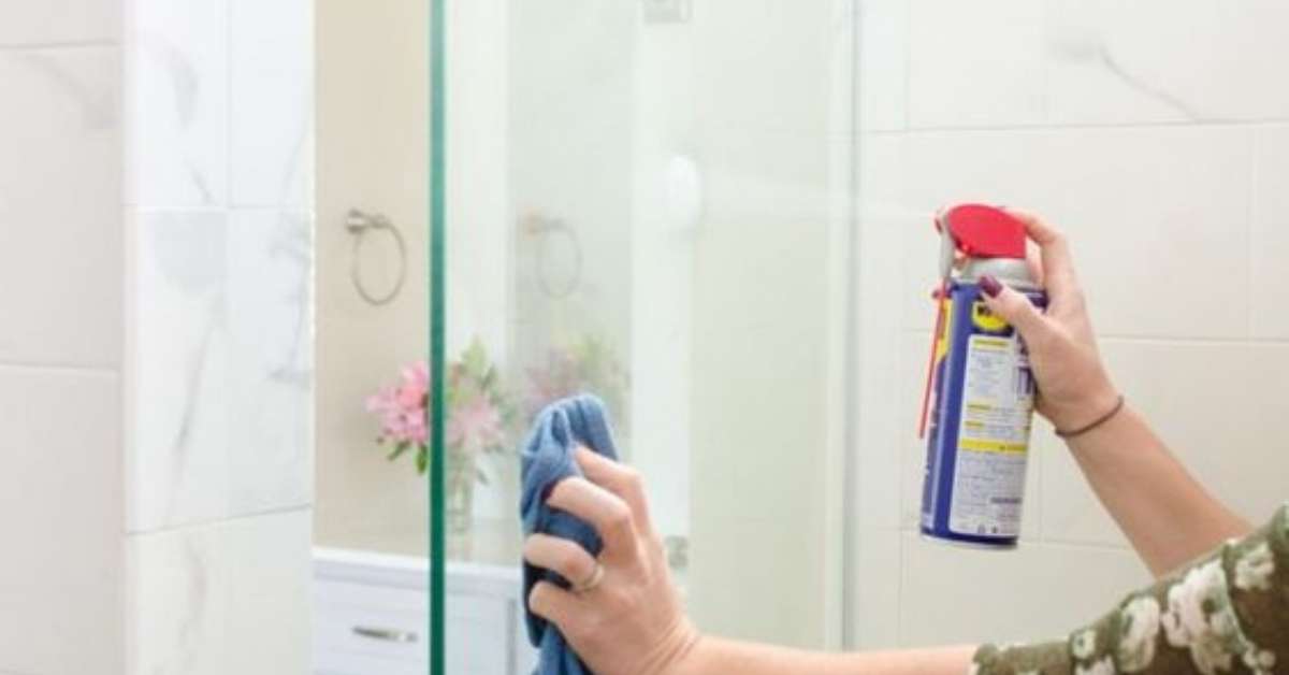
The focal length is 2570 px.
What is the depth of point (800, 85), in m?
2.086
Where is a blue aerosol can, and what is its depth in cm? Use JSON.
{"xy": [979, 385], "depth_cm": 179.9}
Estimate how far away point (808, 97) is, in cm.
210.0
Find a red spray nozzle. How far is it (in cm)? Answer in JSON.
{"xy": [984, 231], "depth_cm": 182.1}
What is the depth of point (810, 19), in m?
2.095
